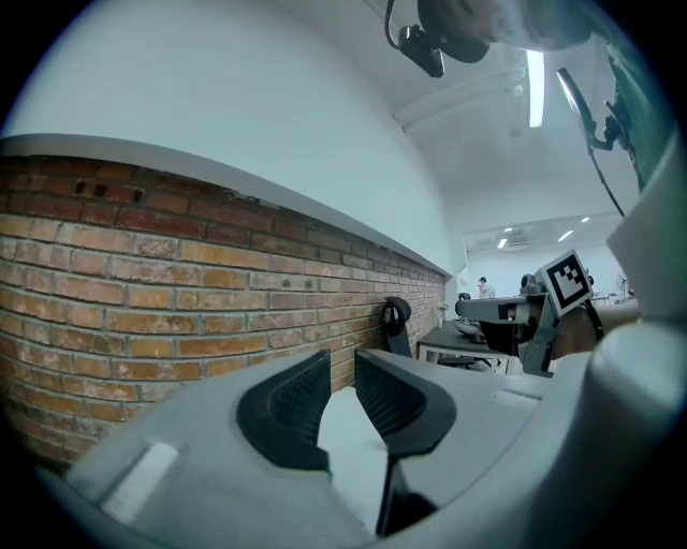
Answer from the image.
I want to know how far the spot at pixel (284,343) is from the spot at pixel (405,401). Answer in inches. 19 inches
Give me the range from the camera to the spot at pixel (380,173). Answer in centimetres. 74 centimetres
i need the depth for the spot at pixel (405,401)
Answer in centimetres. 6 centimetres
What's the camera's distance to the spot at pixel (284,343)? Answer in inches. 18 inches
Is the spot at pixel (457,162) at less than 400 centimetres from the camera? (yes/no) Yes
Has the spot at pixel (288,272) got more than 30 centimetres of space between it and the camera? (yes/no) Yes
